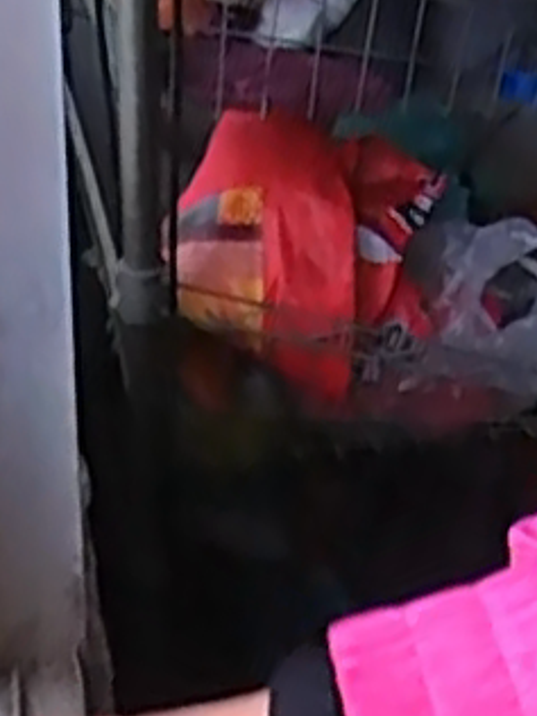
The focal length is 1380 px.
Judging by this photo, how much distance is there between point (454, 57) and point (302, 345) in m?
0.214

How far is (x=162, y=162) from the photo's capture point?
2.787 ft

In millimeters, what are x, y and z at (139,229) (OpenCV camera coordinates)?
(-81, -81, 866)

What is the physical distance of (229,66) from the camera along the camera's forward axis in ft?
2.691

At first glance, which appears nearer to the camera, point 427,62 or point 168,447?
point 427,62

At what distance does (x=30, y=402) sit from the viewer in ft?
1.757

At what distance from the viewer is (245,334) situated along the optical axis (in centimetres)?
91.3

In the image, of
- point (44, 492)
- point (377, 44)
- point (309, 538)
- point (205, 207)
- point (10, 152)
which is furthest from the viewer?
point (309, 538)

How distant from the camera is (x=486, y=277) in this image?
38.49 inches

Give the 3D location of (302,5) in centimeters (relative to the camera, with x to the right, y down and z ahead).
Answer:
(2.1, -21.5, 83.0)

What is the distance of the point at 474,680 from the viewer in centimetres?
36.8

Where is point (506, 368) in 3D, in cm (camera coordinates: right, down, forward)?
(16.6, 0.7, 96.2)

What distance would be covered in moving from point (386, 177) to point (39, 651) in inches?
18.89

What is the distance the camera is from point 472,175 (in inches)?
47.64

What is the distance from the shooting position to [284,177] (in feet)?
3.086

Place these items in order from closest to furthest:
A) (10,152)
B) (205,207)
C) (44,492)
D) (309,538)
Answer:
(10,152), (44,492), (205,207), (309,538)

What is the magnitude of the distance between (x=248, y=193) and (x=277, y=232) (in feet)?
0.109

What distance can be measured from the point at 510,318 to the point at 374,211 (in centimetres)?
14.9

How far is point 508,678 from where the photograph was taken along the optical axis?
14.42 inches

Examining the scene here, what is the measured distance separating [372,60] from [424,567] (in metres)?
0.413

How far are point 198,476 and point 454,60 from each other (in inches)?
13.58

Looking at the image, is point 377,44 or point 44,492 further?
point 377,44
